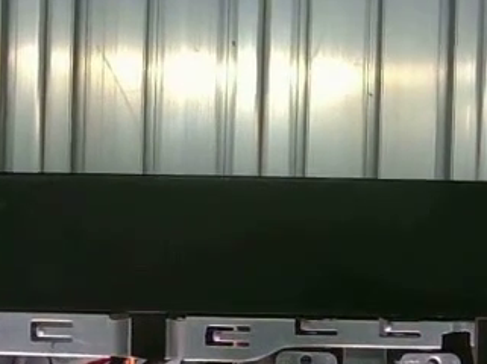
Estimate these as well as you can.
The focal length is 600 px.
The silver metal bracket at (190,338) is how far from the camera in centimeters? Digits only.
16.1
